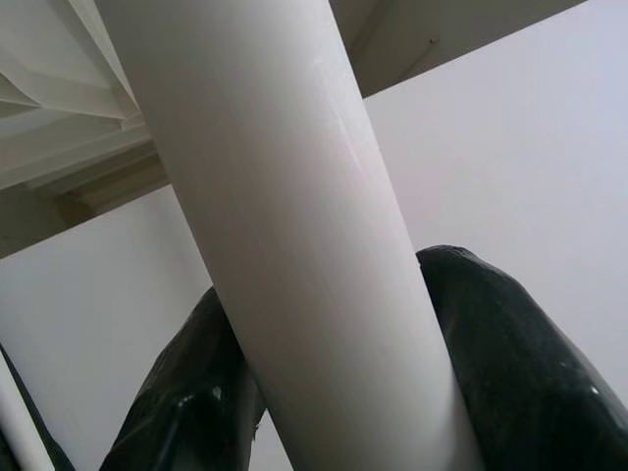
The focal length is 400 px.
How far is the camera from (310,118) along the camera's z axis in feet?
0.189

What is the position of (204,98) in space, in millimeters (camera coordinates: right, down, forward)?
(-16, -19, 57)

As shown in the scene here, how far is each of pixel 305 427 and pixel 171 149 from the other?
0.048 m

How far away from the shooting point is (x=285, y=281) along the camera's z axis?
0.057 metres

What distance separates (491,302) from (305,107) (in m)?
0.042

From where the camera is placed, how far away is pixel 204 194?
0.059 meters

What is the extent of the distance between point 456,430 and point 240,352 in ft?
0.118

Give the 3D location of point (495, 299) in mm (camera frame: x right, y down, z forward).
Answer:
(29, 11, 64)

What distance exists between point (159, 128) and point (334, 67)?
28mm

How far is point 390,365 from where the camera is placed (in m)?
0.058

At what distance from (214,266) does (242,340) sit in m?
0.013

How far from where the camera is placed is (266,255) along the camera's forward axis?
0.057 m

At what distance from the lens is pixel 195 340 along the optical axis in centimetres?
6.4

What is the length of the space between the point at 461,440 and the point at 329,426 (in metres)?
0.021

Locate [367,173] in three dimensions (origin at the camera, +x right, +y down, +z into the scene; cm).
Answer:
(0.8, -0.9, 6.1)

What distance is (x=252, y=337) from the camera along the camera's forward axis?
0.201 ft

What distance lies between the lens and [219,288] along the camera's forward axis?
64 mm

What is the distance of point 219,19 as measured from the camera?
5.5cm
